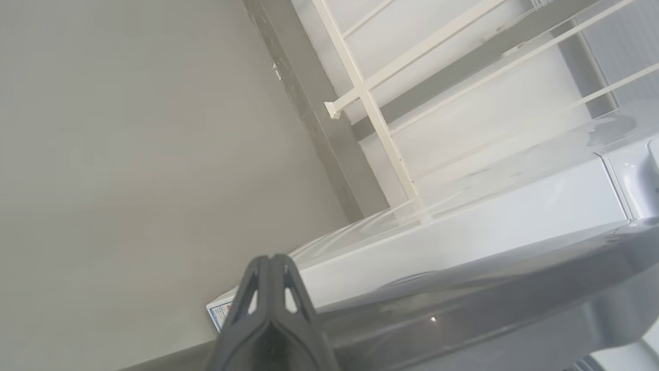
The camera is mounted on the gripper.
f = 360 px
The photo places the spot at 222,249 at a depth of 73.8 cm.
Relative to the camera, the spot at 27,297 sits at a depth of 43.7 cm.
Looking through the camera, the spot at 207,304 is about 66.6 cm away.
